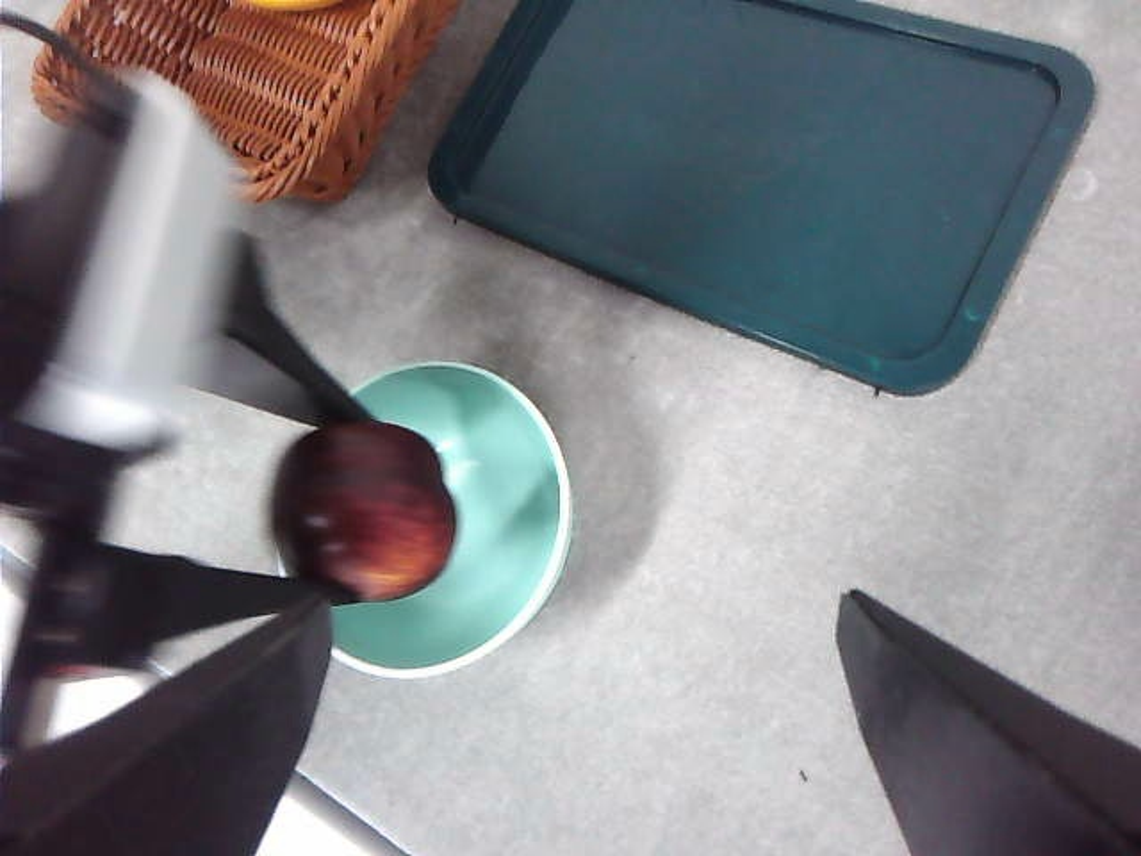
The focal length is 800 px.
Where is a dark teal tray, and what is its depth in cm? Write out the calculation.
Location: (767, 170)
Endpoints: (501, 31), (1029, 243)
Span in the image = sqrt((1029 - 501)^2 + (243 - 31)^2) = 569 px
Real span: about 27.3 cm
Distance from the camera = focal length * real span / span in the image = 800 * 27.3 / 569 = 38.4 cm
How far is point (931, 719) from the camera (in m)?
0.10
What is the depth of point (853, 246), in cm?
34.3
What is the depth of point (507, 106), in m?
0.41
